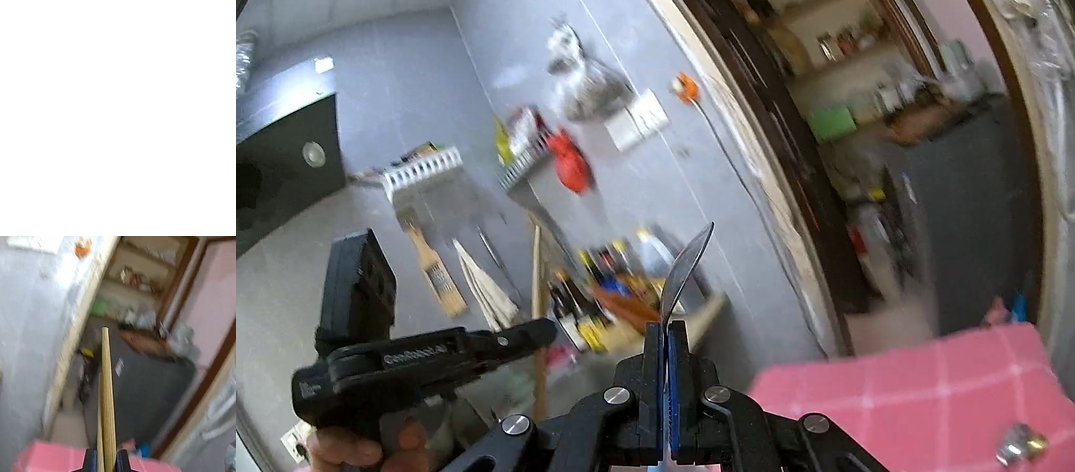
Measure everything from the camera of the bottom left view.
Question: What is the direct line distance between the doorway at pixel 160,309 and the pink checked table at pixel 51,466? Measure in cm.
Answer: 180.7

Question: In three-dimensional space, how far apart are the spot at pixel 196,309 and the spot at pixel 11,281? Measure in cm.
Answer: 140.0

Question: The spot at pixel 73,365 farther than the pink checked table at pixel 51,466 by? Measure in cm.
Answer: 124.6

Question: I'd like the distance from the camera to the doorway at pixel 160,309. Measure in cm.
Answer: 193.9

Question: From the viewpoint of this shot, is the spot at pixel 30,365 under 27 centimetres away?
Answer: no

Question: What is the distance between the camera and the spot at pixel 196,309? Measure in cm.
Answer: 154.8

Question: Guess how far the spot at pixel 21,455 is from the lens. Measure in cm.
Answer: 47.6

